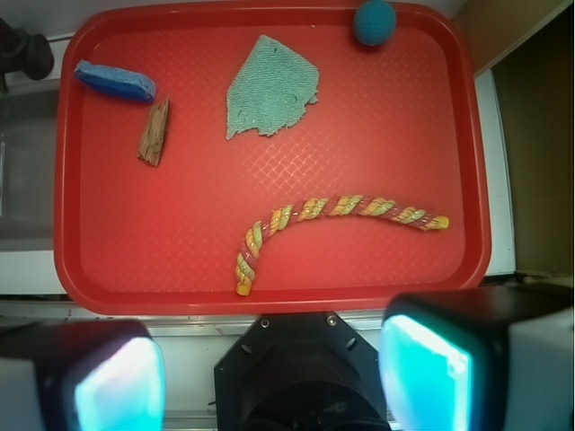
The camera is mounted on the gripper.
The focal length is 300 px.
camera to the teal cloth scrap distance pls
(1) 278 mm
(2) 180 mm
(1) 278 mm
What is the distance between the teal cloth scrap at pixel (269, 86) and the blue sponge at pixel (114, 80), measured point to point?
(1) 91 mm
(2) 143 mm
(2) 143 mm
What size is the wood chip along its longest edge?
(1) 244 mm
(2) 59 mm
(3) 120 mm
(4) 496 mm
(2) 59 mm
The teal knitted ball is how far from the camera?
(1) 1129 mm
(2) 546 mm
(3) 264 mm
(4) 128 mm
(3) 264 mm
